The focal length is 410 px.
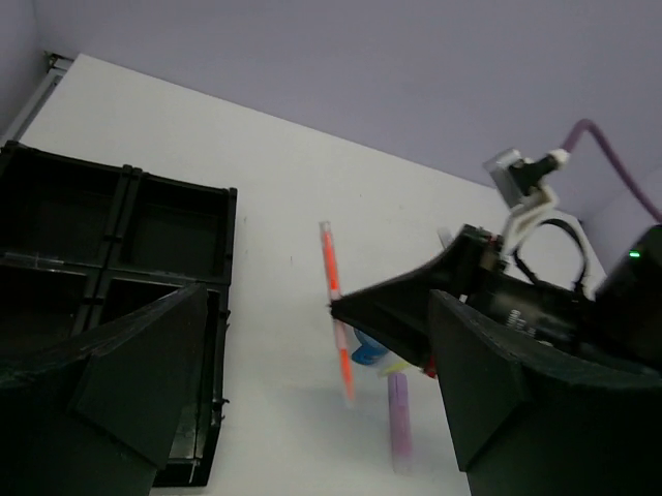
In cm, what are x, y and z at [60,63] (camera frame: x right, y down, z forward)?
(-43.1, -30.0, 64.0)

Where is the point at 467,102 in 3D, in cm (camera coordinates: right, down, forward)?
(24.6, -27.0, 73.3)

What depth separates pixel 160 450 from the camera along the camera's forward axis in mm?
113

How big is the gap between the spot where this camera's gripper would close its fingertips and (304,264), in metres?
0.430

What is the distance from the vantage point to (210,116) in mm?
680

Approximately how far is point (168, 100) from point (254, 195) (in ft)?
0.744

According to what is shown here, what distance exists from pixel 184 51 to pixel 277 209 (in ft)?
0.987

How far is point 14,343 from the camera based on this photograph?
0.382 meters

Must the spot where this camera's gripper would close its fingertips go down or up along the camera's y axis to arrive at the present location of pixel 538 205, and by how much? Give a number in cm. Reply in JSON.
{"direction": "up", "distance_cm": 4.6}

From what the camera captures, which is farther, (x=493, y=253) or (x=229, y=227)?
(x=229, y=227)

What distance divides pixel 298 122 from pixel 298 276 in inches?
13.44

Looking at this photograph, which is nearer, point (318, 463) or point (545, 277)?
point (318, 463)

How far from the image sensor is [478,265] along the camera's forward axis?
10.14 inches

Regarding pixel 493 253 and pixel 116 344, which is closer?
pixel 116 344

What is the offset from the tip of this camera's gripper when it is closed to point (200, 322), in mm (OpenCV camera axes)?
(-41, 9, -4)

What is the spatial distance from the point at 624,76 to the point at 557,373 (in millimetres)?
842

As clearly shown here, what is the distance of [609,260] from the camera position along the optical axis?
937 millimetres

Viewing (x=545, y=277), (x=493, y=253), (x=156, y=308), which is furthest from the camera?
(x=545, y=277)

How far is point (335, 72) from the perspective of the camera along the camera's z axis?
68.2 centimetres

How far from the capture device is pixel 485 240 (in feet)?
0.850

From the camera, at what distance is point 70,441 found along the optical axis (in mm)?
75

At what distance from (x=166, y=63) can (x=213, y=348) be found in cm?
51.2

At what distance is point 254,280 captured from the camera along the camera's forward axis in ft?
1.743

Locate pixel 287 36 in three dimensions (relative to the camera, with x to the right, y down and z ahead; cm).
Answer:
(-6.9, -33.6, 63.1)

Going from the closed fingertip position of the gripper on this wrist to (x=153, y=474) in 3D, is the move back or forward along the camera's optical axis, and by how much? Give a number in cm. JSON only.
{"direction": "back", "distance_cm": 4.0}

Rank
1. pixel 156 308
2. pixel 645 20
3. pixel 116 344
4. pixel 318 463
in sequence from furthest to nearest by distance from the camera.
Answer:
pixel 645 20 → pixel 318 463 → pixel 156 308 → pixel 116 344

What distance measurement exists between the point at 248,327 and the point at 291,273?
10.3 centimetres
